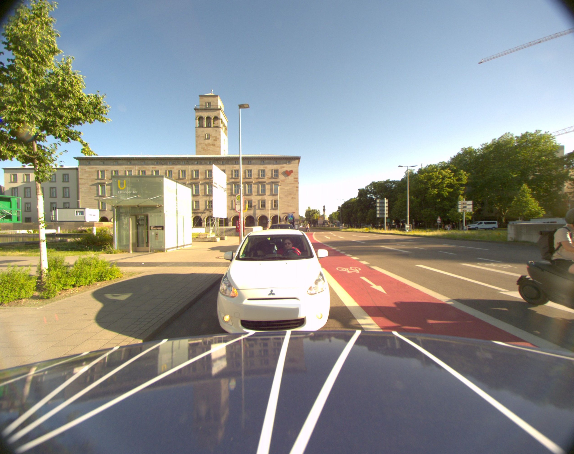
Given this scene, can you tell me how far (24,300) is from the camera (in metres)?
4.16

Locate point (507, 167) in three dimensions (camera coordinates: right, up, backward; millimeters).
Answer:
(58194, 15743, -53642)

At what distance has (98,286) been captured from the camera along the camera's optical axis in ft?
18.0

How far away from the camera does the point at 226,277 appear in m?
3.14

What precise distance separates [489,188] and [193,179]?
8196 cm

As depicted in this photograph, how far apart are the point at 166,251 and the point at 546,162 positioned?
275ft

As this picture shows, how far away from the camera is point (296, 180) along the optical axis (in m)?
56.0

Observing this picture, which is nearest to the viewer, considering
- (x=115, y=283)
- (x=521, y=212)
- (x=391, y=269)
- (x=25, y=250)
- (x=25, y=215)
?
(x=115, y=283)

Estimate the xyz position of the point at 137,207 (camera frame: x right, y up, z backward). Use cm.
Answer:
(-806, 106, -1120)

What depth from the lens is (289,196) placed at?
184 feet

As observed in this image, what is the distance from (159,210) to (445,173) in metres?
61.8

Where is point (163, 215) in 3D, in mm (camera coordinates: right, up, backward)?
(-6765, 642, -11378)

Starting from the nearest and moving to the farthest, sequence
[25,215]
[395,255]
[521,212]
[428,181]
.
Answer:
1. [395,255]
2. [521,212]
3. [428,181]
4. [25,215]

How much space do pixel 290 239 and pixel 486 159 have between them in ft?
260

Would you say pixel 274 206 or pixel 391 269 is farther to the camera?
pixel 274 206

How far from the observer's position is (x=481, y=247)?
11777 mm

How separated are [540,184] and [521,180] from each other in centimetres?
396

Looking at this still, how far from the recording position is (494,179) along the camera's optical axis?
5456cm

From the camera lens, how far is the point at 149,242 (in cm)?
1336

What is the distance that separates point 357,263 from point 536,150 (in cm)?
7693

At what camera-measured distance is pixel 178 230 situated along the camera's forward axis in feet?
42.9

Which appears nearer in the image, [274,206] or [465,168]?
[274,206]
